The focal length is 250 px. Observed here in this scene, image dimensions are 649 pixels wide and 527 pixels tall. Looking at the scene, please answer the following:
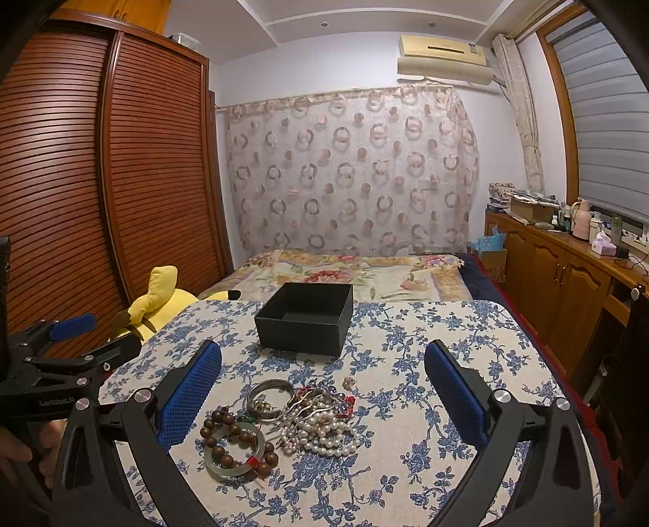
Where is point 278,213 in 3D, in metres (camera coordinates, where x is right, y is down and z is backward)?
(-0.422, -0.560, -2.281)

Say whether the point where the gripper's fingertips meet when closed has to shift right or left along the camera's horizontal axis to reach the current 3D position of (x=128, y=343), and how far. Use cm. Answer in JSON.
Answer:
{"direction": "left", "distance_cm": 14.0}

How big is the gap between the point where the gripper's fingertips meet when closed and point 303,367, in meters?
0.224

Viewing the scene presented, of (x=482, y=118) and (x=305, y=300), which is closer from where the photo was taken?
(x=305, y=300)

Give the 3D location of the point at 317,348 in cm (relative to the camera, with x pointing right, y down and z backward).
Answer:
(-0.8, 10.7, -34.9)

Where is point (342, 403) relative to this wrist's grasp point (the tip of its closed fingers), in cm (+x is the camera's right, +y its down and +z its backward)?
(2.0, 10.7, -11.9)

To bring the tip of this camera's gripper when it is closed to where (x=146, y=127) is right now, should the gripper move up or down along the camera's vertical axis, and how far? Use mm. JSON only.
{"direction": "up", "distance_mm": 682}

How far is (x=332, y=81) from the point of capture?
5.766 ft

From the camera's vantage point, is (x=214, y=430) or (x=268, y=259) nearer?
(x=214, y=430)

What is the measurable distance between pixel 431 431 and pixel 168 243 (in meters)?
1.201

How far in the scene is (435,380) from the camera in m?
0.095

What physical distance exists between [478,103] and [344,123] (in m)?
1.291

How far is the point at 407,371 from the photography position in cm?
30.0

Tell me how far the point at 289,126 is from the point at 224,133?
68.4 cm

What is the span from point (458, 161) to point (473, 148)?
0.702 feet

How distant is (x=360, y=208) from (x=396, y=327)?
187.6cm

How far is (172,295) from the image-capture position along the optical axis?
71.9cm

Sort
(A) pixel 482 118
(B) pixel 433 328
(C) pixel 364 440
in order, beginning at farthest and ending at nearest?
(A) pixel 482 118, (B) pixel 433 328, (C) pixel 364 440

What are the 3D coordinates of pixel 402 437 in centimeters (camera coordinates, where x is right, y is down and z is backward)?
(8.2, 17.0, -20.9)

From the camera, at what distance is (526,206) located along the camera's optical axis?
124.9 cm

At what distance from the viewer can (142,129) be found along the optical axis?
732 mm

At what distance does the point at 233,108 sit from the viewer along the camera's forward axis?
194.7 cm

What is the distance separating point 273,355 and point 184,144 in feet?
4.044

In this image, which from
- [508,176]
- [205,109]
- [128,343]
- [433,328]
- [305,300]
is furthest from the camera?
[508,176]

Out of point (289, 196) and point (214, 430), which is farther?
point (289, 196)

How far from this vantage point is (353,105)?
180.7 cm

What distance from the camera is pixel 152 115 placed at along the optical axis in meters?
0.767
